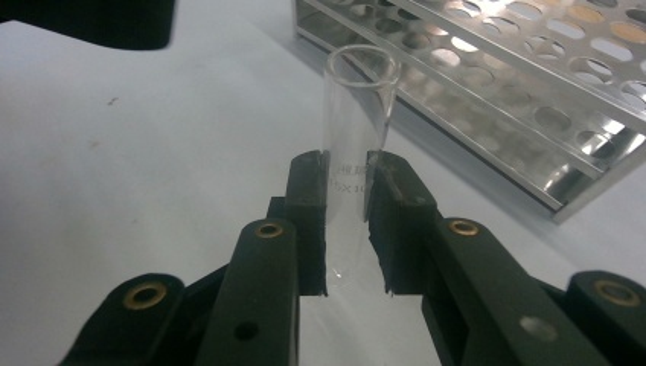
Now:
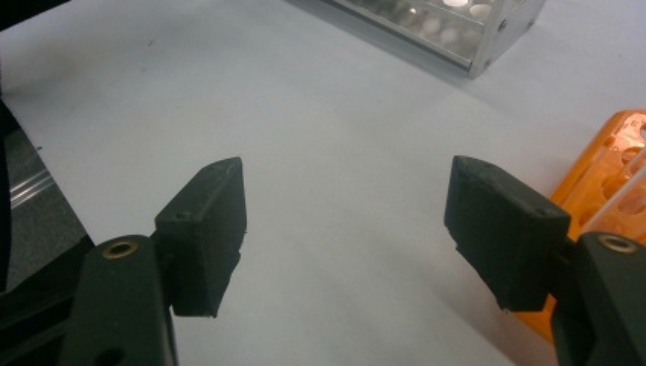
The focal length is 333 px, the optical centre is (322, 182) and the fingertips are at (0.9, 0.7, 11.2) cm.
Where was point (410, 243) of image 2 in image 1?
out of view
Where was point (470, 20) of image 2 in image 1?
[589, 165]
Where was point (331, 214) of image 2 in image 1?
out of view
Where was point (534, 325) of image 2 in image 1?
out of view
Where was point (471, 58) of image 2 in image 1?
[565, 201]
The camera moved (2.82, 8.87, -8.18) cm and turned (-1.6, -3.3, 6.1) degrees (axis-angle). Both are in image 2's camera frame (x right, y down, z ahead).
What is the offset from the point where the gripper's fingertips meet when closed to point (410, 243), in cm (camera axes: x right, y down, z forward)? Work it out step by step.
In image 1: out of view, so can't triangulate
Depth ≈ 19.1 cm
Right of the camera = (x - centre x) · depth / focal length = (410 - 322) · 19.1 / 333 = 5.0 cm
Down from the camera = (y - centre y) · depth / focal length = (243 - 182) · 19.1 / 333 = 3.5 cm
From the fingertips = (right, down, depth) - fingertips = (5.0, 3.5, 19.1) - (0.9, 0.7, 11.2) = (4.1, 2.8, 7.9) cm
Between the fingers? no
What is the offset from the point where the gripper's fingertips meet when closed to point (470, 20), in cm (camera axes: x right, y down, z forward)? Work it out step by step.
In image 1: (589, 165)
Lens distortion: small
Corrected for the turn = (589, 165) rotated by (1.6, 3.3, -6.1) degrees = (619, 124)
Disparity in x = 619 - 470 = 149 px
Pixels from centre = 619 - 322 = 297 px
Depth = (focal length · move right - pixels from centre · move ahead) / disparity = (333 · 2.82 - 297 · (-8.18)) / 149 = (939.06 - (-2429.46)) / 149 = 3368.52 / 149 = 22.6 cm
Right of the camera = (x - centre x) · depth / focal length = (470 - 322) · 22.6 / 333 = 10.0 cm
Down from the camera = (y - centre y) · depth / focal length = (20 - 182) · 22.6 / 333 = -11.0 cm
From the fingertips = (right, down, depth) - fingertips = (10.0, -11.0, 22.6) - (0.9, 0.7, 11.2) = (9.1, -11.7, 11.4) cm
Between the fingers? no
